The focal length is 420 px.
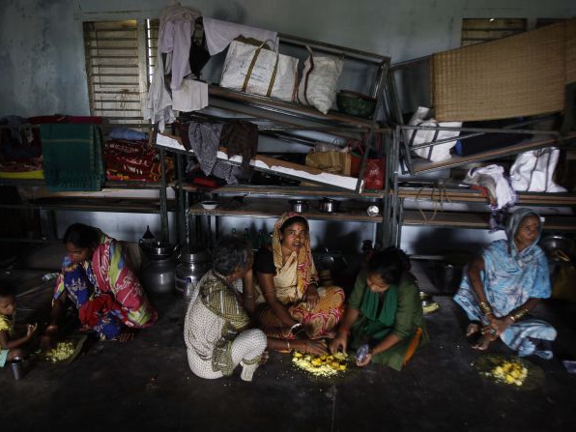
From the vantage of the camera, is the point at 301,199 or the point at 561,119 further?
the point at 301,199

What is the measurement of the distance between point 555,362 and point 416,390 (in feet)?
3.93

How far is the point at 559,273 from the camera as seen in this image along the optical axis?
166 inches

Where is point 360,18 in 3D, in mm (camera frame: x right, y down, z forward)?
(846, -2293, 4876)

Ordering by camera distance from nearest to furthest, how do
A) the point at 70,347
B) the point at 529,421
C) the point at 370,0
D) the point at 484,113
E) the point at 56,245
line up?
the point at 529,421 < the point at 70,347 < the point at 484,113 < the point at 370,0 < the point at 56,245

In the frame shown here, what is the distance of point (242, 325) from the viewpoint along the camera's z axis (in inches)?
109

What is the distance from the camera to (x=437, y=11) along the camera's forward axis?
481cm

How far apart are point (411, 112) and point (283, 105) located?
1.69m

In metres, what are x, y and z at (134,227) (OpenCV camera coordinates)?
(-2.18, 0.16, 5.88)

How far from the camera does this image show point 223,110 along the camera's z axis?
17.0 feet

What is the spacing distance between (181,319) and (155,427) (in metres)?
1.38

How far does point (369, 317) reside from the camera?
3164mm

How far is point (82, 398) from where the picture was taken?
8.79ft

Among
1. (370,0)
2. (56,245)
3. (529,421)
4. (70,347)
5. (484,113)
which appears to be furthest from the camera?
(56,245)

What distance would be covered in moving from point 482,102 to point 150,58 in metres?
3.85

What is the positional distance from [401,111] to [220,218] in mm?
2660

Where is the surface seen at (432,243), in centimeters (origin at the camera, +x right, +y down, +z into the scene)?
(190, 36, 555)

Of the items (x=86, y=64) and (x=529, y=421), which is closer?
(x=529, y=421)

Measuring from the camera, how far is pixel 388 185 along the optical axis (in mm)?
4385

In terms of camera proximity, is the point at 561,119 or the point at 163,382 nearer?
the point at 163,382

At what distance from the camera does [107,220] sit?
5882 millimetres

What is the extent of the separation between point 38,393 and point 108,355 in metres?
0.54

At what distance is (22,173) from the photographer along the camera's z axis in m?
4.72
